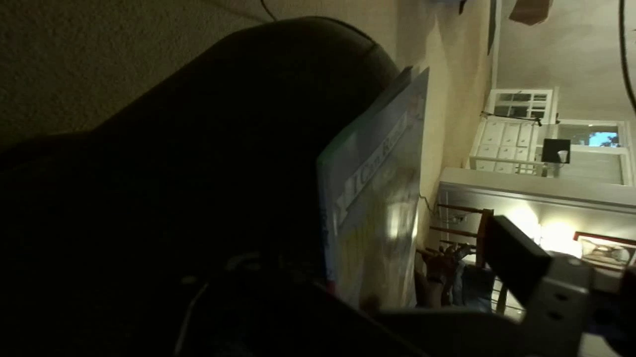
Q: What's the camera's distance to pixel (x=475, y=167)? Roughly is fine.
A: It's about 4.4 metres away.
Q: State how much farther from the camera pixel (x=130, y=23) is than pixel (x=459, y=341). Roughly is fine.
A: 0.7 metres behind.
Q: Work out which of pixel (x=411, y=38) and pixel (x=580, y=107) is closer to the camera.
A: I'd say pixel (x=411, y=38).
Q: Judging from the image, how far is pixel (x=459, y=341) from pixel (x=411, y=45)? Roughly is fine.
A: The distance is about 2.5 metres.
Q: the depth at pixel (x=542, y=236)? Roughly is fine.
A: The depth is 3.4 metres.
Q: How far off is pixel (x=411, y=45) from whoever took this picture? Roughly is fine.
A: About 2.3 metres from the camera.
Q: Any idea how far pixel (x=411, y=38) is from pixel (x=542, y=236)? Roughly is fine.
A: It comes to 2.3 metres.
